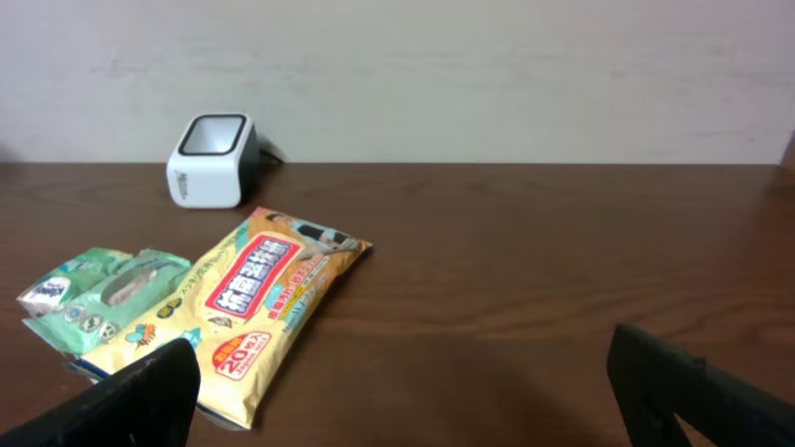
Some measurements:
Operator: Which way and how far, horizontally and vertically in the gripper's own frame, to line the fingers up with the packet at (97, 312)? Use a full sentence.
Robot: To line the gripper up with the packet at (97, 312) in its own frame, it should move 22.4 cm left and 11.5 cm down.
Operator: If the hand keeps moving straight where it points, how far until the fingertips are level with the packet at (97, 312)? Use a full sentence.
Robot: The gripper's remaining advance to be level with the packet at (97, 312) is 17.1 cm.
